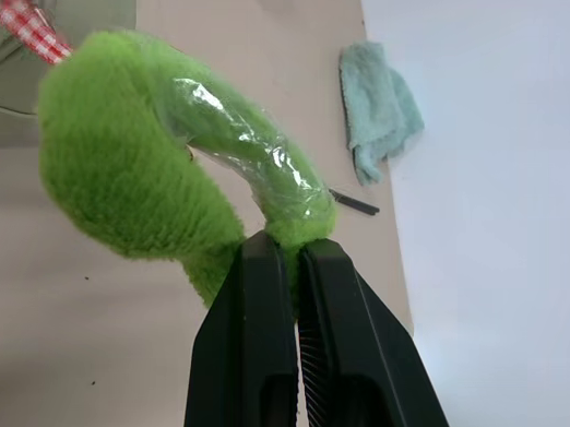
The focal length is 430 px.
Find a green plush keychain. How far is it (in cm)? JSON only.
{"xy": [122, 105], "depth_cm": 7.3}
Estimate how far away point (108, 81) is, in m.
0.072
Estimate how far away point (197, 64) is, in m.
0.087
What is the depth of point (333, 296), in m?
0.071
